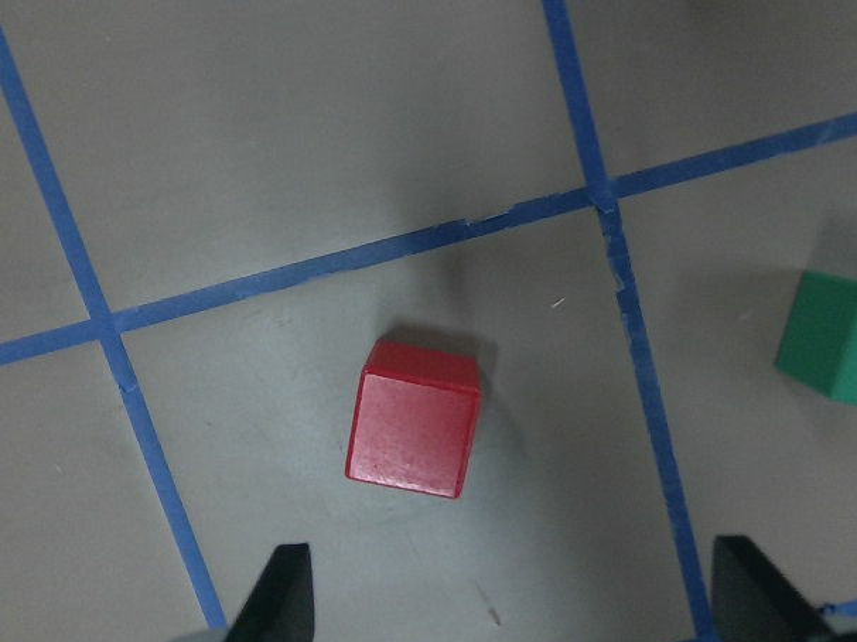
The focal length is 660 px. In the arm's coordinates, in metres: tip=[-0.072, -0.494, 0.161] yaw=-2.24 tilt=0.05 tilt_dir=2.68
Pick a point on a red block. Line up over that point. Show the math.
Red block: at (419, 395)
Spot straight below the gripper: (481, 387)
Error right in the picture ≈ -0.026 m
Error up in the picture ≈ 0.012 m
Picture right, in the arm's axes = (cos(yaw), sin(yaw)) = (cos(-2.24), sin(-2.24)) = (-0.620, -0.784)
Picture up, in the arm's axes = (-sin(yaw), cos(yaw)) = (0.784, -0.620)
Move = error right × picture right + error up × picture up = -0.026 × (-0.620, -0.784) + 0.012 × (0.784, -0.620) = (0.026, 0.013) m
New position = tip + move = (-0.072, -0.494) + (0.026, 0.013) = (-0.046, -0.481) m
Distance to move = √(0.026² + 0.013²) = 0.029 m
Lined up already (within 0.02 m)? 0.029 ≥ 0.02, so no
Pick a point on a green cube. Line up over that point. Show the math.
Green cube: at (843, 341)
Spot straight below the gripper: (481, 387)
Error right in the picture ≈ 0.144 m
Error up in the picture ≈ 0.029 m
Picture right, in the arm's axes = (cos(yaw), sin(yaw)) = (cos(-2.24), sin(-2.24)) = (-0.620, -0.784)
Picture up, in the arm's axes = (-sin(yaw), cos(yaw)) = (0.784, -0.620)
Move = error right × picture right + error up × picture up = 0.144 × (-0.620, -0.784) + 0.029 × (0.784, -0.620) = (-0.067, -0.131) m
New position = tip + move = (-0.072, -0.494) + (-0.067, -0.131) = (-0.139, -0.625) m
Distance to move = √((-0.067)² + (-0.131)²) = 0.147 m
Lined up already (within 0.02 m)? 0.147 ≥ 0.02, so no
